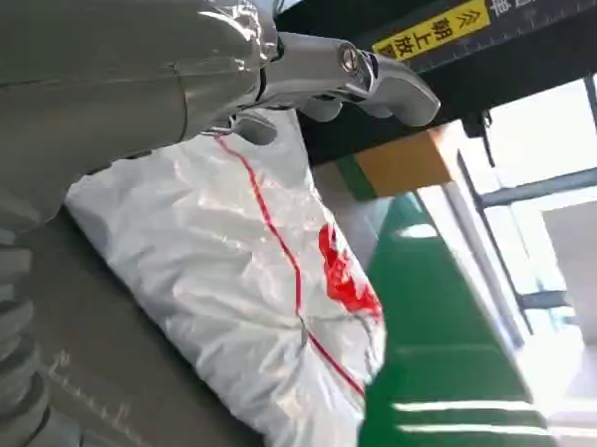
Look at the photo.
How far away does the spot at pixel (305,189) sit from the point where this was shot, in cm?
28.3 cm
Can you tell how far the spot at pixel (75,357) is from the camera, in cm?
24.0 cm
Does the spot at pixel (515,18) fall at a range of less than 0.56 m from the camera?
Yes
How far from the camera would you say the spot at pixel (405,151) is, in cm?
55.0 cm
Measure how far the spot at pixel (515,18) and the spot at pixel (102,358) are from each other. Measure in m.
0.348 m
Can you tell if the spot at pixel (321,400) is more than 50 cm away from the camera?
No
